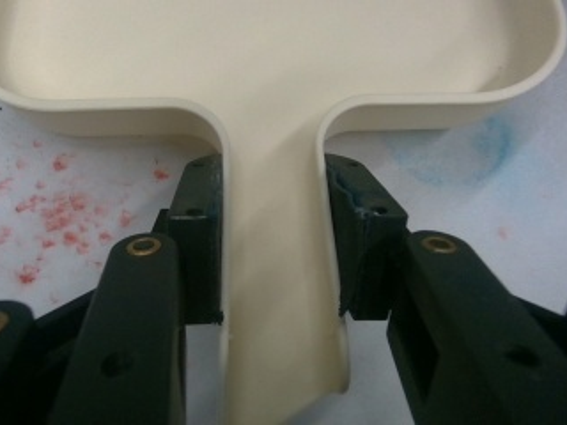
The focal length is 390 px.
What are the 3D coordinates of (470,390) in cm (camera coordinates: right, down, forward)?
(2.3, 2.2, 5.0)

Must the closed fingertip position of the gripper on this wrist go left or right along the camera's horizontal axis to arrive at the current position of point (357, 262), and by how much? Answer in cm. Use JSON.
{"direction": "right", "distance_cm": 1.8}

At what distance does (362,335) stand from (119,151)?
0.313ft

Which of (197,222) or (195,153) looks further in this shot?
(195,153)

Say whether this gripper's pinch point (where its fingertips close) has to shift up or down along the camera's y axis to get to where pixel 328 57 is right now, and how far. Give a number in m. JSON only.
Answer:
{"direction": "up", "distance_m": 0.045}

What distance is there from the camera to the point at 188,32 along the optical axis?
0.124 metres

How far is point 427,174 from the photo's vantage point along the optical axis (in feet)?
0.436

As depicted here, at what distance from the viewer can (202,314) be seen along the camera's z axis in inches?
2.98

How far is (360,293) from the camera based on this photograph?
0.254 feet

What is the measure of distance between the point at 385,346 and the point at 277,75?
89mm

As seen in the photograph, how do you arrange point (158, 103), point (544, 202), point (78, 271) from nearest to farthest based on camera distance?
point (158, 103)
point (78, 271)
point (544, 202)

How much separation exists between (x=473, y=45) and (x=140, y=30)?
0.110 meters

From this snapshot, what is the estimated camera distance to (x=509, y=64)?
0.123 meters

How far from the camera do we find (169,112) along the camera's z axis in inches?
3.69

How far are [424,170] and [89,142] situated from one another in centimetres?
11.2

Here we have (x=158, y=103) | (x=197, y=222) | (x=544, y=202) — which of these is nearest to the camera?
(x=197, y=222)

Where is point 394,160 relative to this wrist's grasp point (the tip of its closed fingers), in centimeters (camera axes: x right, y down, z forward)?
(4.1, -1.3, 2.5)

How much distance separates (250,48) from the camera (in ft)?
0.407

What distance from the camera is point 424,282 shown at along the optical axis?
63mm

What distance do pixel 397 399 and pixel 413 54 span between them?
10.8 centimetres

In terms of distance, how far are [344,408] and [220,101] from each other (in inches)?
3.87

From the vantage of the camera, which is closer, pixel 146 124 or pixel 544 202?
pixel 146 124

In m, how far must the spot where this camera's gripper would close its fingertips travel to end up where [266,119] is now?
0.024

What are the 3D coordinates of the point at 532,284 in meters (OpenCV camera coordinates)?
(0.079, 0.023, 0.129)

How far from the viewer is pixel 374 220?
0.237ft

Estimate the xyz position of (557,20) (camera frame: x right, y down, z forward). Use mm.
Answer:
(75, -53, 112)

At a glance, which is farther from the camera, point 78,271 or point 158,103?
point 78,271
